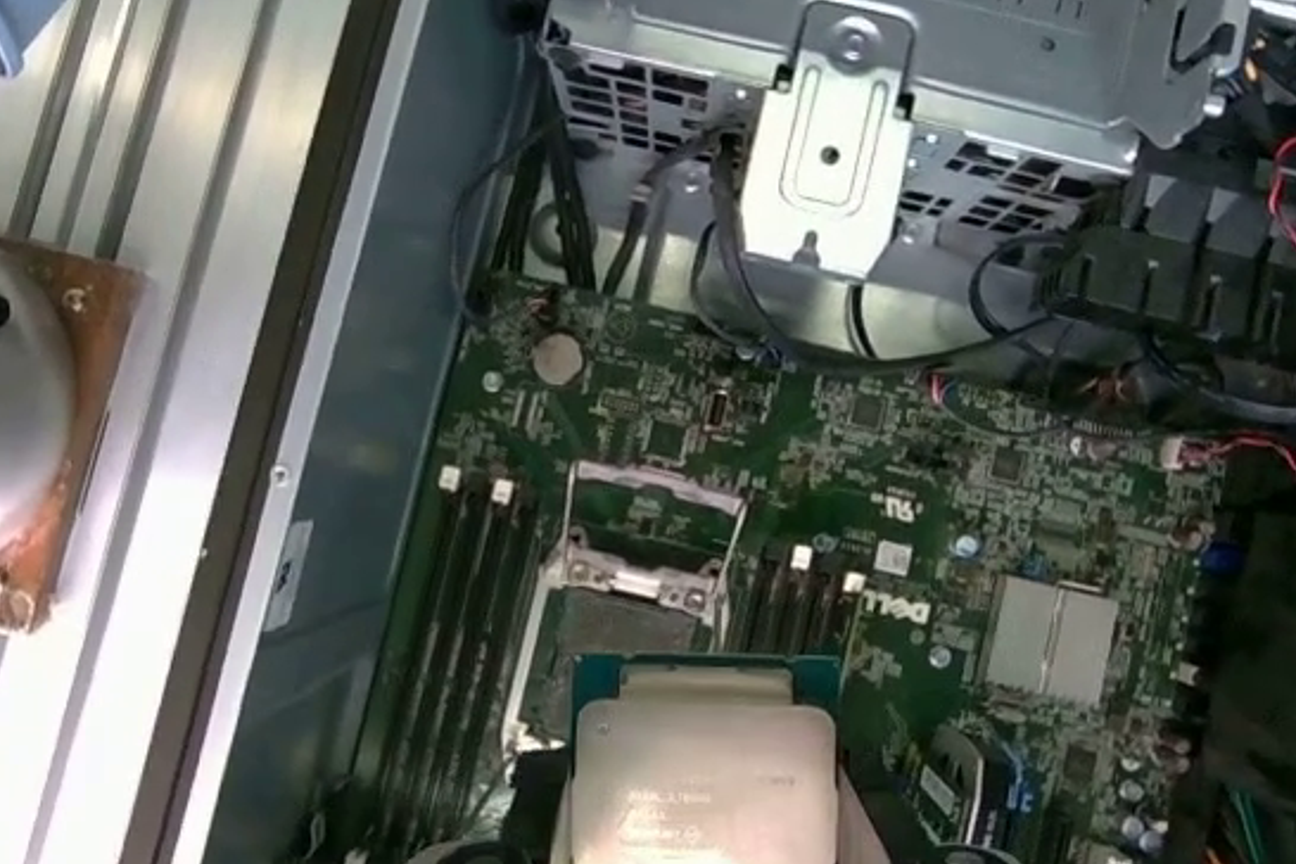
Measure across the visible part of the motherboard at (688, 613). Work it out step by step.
Physical span ≈ 30.2 cm
Edge pixels: (405, 552), (1168, 718)
Apparent span = sqrt((1168 - 405)^2 + (718 - 552)^2) = 781 px
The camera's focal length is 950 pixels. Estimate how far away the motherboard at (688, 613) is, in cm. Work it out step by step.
Depth = focal length * physical span / apparent span = 950 * 30.2 / 781 = 36.7 cm
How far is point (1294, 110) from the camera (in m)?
0.28
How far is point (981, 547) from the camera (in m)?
0.36
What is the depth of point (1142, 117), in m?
0.27
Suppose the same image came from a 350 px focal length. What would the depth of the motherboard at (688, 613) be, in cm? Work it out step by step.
Depth = focal length * physical span / apparent span = 350 * 30.2 / 781 = 13.5 cm
